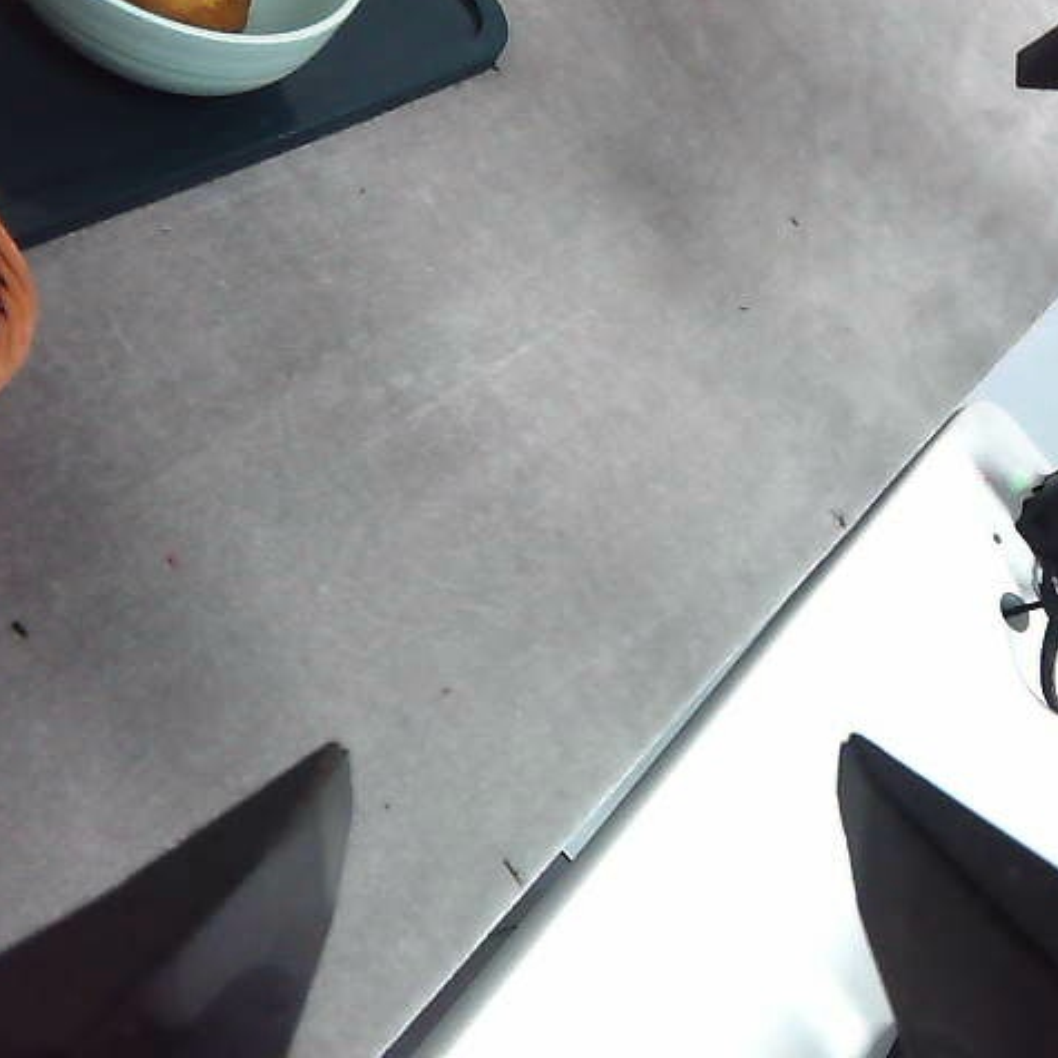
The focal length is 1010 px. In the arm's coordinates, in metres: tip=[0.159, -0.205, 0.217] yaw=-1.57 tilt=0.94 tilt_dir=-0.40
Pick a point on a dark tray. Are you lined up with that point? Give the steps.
Dark tray: at (70, 145)
Spot straight below the gripper: (270, 931)
Error right in the picture ≈ -0.099 m
Error up in the picture ≈ 0.227 m
Picture right, in the arm's axes = (cos(yaw), sin(yaw)) = (cos(-1.57), sin(-1.57)) = (0.001, -1.000)
Picture up, in the arm's axes = (-sin(yaw), cos(yaw)) = (1.000, 0.001)
Move = error right × picture right + error up × picture up = -0.099 × (0.001, -1.000) + 0.227 × (1.000, 0.001) = (0.227, 0.099) m
New position = tip + move = (0.159, -0.205) + (0.227, 0.099) = (0.386, -0.106) m
Distance to move = √(0.227² + 0.099²) = 0.248 m
Lined up (within 0.02 m)? 0.248 ≥ 0.02, so no
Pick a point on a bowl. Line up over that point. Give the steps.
Bowl: at (152, 50)
Spot straight below the gripper: (270, 931)
Error right in the picture ≈ -0.080 m
Error up in the picture ≈ 0.234 m
Picture right, in the arm's axes = (cos(yaw), sin(yaw)) = (cos(-1.57), sin(-1.57)) = (0.001, -1.000)
Picture up, in the arm's axes = (-sin(yaw), cos(yaw)) = (1.000, 0.001)
Move = error right × picture right + error up × picture up = -0.080 × (0.001, -1.000) + 0.234 × (1.000, 0.001) = (0.234, 0.080) m
New position = tip + move = (0.159, -0.205) + (0.234, 0.080) = (0.393, -0.125) m
Distance to move = √(0.234² + 0.080²) = 0.247 m
Lined up before moving (within 0.02 m)? 0.247 ≥ 0.02, so no
